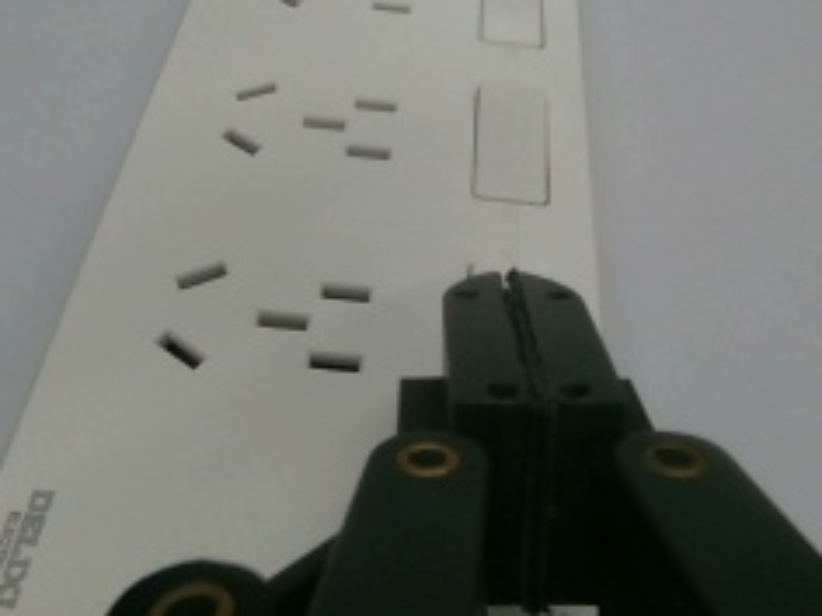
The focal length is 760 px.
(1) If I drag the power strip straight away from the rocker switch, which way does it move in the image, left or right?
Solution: Left
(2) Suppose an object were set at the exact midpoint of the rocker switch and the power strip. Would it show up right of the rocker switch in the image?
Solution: No
